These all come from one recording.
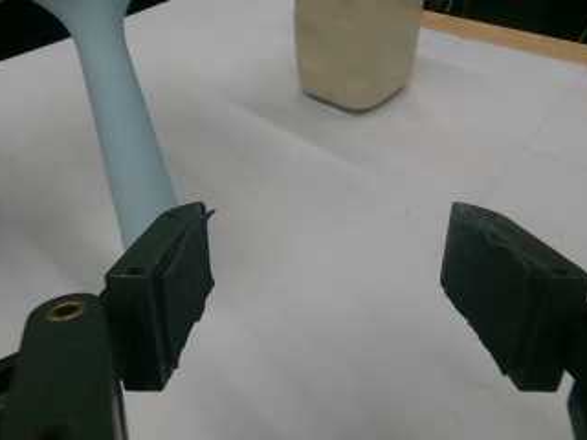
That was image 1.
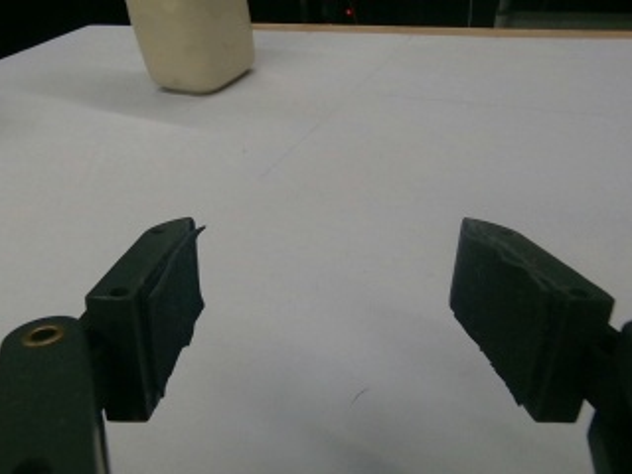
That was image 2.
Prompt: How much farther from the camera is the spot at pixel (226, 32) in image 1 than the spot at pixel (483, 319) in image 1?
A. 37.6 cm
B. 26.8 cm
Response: A

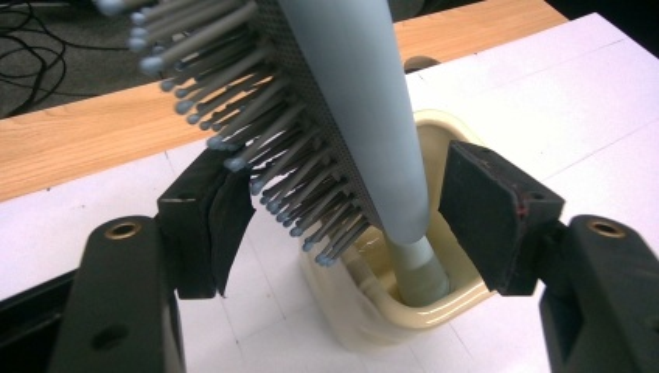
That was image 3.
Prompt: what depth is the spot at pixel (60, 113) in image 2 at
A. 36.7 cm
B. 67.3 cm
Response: A

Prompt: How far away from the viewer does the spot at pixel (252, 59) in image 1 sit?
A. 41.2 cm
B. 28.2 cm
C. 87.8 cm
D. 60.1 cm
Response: A

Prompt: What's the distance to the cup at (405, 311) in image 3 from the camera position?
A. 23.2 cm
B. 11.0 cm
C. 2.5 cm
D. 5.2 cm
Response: B

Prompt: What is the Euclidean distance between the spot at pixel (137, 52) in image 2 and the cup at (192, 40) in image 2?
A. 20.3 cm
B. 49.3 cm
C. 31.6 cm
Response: A

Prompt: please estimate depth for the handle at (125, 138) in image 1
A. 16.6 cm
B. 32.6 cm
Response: A

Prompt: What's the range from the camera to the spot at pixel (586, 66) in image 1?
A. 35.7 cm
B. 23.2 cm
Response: A

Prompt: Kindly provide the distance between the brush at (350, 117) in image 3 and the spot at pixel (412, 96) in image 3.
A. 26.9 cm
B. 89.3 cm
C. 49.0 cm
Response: A

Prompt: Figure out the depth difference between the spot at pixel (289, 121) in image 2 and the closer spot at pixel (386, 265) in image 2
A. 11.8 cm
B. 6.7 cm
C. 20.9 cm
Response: A

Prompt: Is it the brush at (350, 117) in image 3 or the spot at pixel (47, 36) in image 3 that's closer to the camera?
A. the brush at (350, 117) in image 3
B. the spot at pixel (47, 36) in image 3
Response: A

